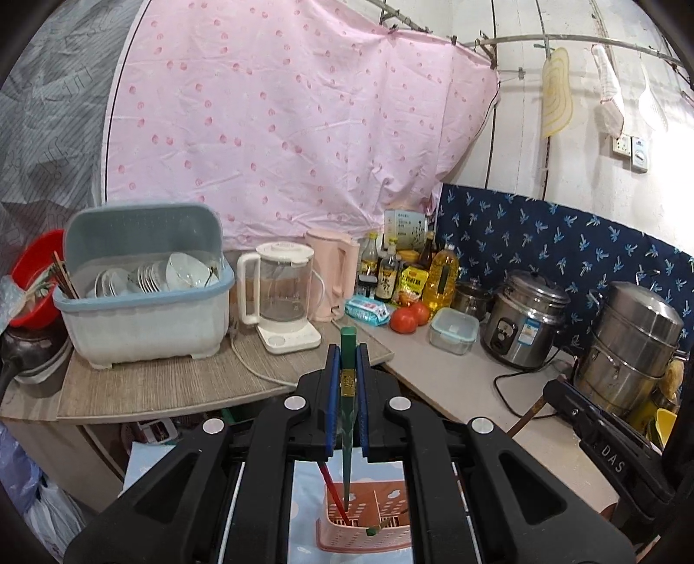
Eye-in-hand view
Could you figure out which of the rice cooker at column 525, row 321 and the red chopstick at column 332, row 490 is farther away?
Of the rice cooker at column 525, row 321 and the red chopstick at column 332, row 490, the one sitting further away is the rice cooker.
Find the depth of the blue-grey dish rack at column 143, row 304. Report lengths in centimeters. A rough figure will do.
The depth of the blue-grey dish rack at column 143, row 304 is 37cm.
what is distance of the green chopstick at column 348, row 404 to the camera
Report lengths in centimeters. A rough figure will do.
The range from the camera to the green chopstick at column 348, row 404 is 11cm.
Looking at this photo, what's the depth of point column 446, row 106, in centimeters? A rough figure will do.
From where the picture was taken, point column 446, row 106 is about 88cm away.
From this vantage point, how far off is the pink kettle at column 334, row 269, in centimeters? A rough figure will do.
Along the camera's viewing axis, the pink kettle at column 334, row 269 is 70cm out.
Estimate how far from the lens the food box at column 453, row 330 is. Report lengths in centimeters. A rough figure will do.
From where the picture was taken, the food box at column 453, row 330 is about 73cm away.
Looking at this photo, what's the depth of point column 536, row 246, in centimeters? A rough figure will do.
Relative to the camera, point column 536, row 246 sits at a depth of 80cm.
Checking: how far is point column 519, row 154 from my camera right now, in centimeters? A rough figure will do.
From the lens, point column 519, row 154 is about 88cm away.
